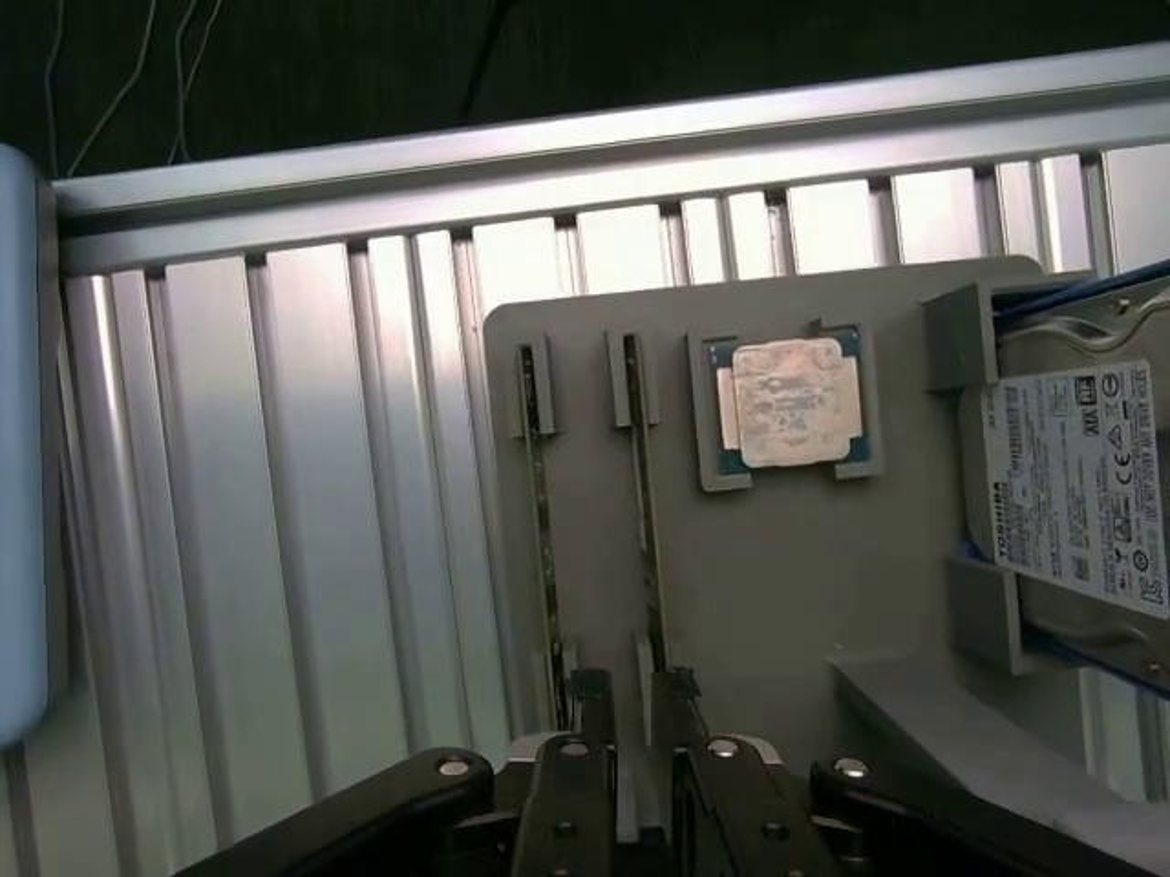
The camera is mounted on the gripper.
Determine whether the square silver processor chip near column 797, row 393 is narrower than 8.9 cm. yes
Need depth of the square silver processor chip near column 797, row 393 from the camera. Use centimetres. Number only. 25.0
